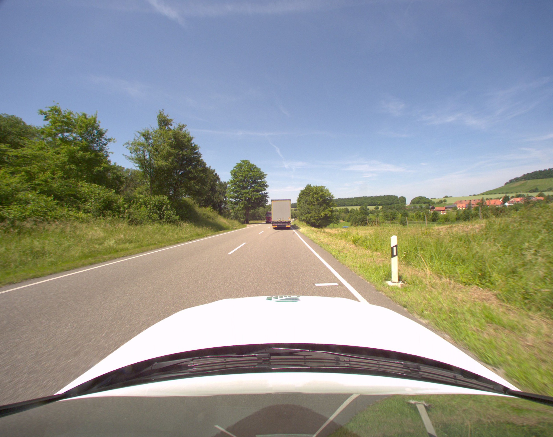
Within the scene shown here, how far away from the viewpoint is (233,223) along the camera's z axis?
46596mm

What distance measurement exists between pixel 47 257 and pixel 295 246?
10.6 metres

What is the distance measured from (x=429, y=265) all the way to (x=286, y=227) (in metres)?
21.5

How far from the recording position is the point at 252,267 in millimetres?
6500

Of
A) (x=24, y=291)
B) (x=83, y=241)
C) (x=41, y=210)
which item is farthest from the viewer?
(x=41, y=210)

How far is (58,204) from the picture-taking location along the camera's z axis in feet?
41.7

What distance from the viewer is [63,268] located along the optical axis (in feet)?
20.7

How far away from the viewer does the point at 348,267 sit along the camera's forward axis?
19.6 feet

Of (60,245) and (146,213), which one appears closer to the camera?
(60,245)

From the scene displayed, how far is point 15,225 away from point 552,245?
731 inches

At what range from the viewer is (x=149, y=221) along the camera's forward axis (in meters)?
19.7

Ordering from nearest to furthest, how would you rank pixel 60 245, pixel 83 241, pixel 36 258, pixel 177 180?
pixel 36 258, pixel 60 245, pixel 83 241, pixel 177 180

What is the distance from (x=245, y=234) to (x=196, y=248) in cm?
963

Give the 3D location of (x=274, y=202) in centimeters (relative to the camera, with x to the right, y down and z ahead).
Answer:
(-81, -181, 2620)

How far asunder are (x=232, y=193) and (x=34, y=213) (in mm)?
51920

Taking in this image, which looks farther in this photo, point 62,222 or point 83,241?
point 62,222

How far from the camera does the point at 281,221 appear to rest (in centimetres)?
2626

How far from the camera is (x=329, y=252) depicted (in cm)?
888

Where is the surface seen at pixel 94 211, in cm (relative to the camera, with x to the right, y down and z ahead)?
(-1326, -44, 1473)

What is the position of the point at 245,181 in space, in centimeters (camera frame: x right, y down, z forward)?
(-1033, -1028, 6105)

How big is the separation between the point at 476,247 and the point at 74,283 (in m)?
10.2

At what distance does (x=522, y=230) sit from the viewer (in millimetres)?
5637

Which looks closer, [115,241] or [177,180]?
[115,241]
